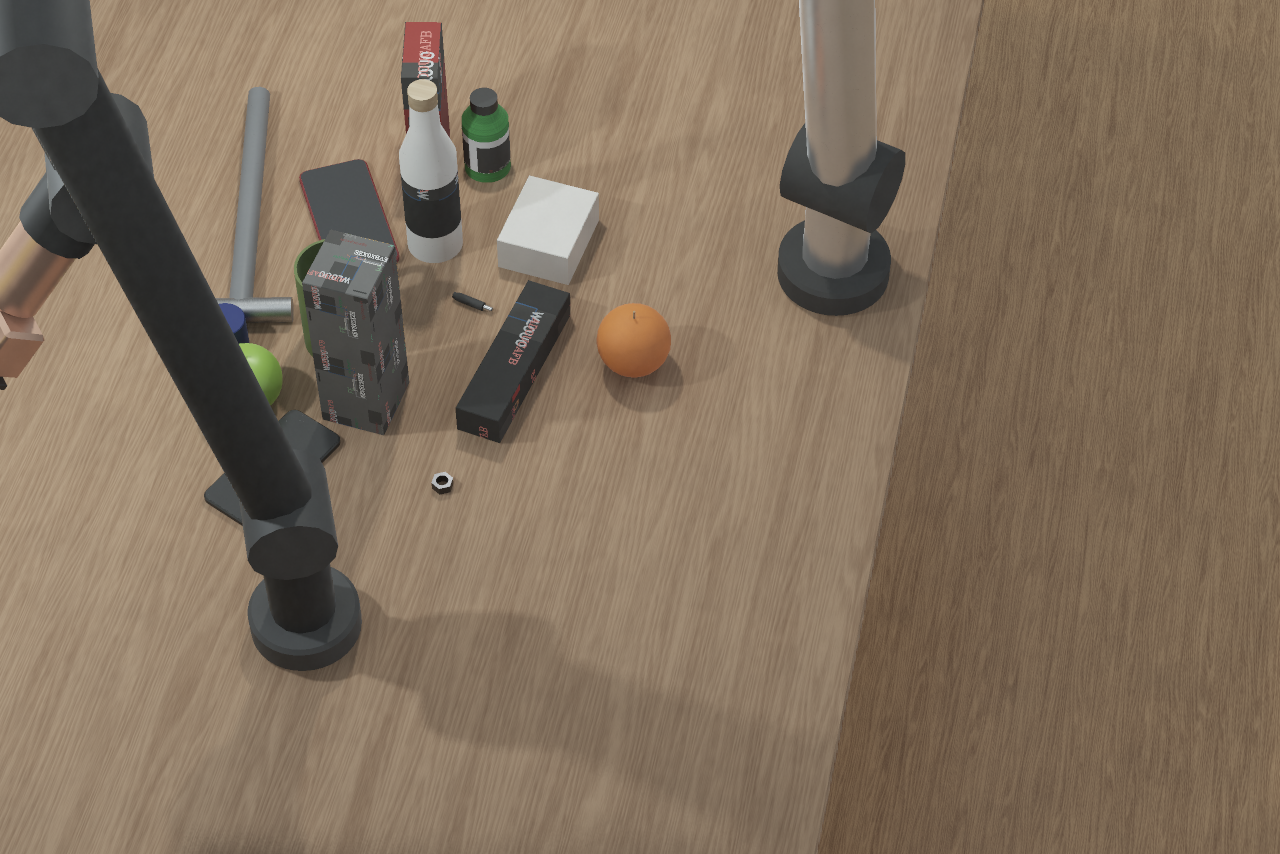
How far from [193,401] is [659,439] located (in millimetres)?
619

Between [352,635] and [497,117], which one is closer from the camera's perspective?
[352,635]

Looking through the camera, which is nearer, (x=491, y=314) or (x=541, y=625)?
(x=541, y=625)

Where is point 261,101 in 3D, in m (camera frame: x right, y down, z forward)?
(-0.425, -0.365, 2.878)

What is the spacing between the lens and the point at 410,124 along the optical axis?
103.55 inches

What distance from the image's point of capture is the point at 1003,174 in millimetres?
3793

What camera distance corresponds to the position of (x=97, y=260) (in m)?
2.763

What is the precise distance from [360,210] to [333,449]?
12.81 inches

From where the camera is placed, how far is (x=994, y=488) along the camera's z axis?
3.439 m

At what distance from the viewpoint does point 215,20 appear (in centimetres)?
299.2

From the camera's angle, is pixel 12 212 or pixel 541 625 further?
pixel 12 212

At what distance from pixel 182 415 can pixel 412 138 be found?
1.214 feet

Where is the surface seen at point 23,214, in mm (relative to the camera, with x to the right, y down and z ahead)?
(-484, -167, 2012)

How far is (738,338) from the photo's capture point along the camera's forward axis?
2.701m

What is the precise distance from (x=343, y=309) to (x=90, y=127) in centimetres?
62.2

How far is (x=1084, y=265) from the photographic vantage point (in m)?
3.684

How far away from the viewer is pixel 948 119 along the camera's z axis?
2900 mm

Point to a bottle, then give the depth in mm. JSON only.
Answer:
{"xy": [429, 180], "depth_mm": 2661}
